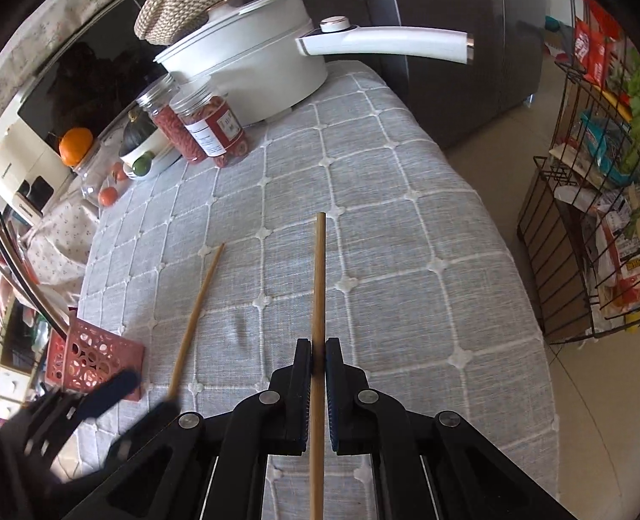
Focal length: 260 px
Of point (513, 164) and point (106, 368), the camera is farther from point (513, 164).
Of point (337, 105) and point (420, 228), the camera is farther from point (337, 105).
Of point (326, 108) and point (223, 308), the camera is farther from point (326, 108).
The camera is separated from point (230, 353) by 7.8 inches.
